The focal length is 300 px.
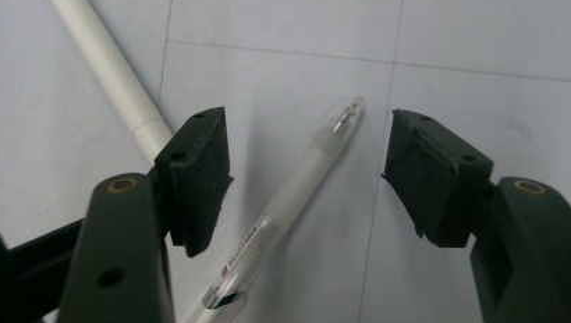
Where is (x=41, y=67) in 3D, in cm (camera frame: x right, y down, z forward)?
(-10.8, -4.1, 13.3)

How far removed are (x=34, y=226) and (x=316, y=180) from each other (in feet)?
0.420

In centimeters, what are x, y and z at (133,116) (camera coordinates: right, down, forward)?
(-6.0, -1.8, 11.9)

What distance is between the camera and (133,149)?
129 millimetres

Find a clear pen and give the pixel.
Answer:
(286,208)

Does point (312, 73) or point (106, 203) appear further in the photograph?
point (312, 73)

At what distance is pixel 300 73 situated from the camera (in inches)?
4.70

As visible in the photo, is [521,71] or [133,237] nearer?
[133,237]

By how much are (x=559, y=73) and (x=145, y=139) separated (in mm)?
156

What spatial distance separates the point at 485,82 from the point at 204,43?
110 millimetres

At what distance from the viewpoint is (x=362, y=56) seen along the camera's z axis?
0.381 feet

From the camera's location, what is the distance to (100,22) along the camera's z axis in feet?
0.411

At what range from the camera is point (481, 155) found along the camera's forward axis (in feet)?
0.242

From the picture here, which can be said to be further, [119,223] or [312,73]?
[312,73]

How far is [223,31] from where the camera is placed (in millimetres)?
123

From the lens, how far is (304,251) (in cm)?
12.1

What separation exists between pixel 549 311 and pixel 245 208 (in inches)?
3.76

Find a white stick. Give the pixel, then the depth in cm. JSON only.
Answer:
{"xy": [112, 71], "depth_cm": 12.0}

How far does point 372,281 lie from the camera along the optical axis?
0.118 meters
